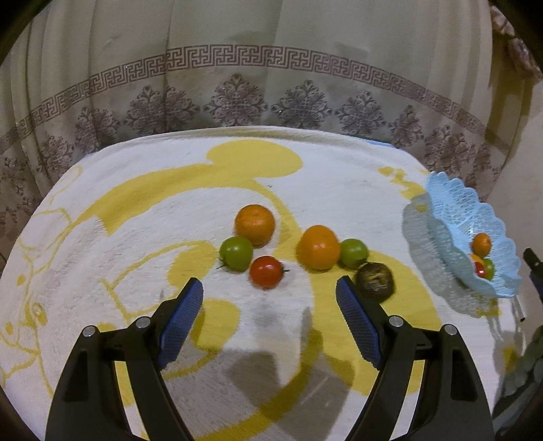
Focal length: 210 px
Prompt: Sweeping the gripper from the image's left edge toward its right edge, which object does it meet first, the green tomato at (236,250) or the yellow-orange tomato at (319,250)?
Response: the green tomato

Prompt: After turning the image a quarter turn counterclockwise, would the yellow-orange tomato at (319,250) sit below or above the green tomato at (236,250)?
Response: above

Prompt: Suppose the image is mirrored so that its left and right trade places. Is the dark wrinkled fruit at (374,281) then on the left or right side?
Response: left

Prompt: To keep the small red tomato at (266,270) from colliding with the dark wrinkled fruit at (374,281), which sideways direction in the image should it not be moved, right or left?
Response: right

